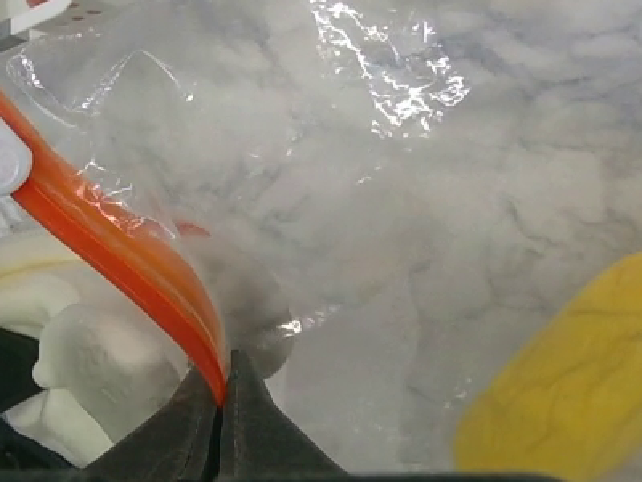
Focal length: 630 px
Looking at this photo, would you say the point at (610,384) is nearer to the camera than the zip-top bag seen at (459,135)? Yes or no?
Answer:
yes
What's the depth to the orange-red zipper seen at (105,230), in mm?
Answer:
Around 111 millimeters.
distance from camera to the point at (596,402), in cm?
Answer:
Roughly 25.4 centimeters from the viewpoint.
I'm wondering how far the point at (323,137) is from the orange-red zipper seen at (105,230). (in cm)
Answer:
Around 24.3 centimeters, point to point.
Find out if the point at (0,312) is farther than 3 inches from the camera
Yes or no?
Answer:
yes
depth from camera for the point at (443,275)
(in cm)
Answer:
The camera is 30.5 centimeters from the point at (443,275).
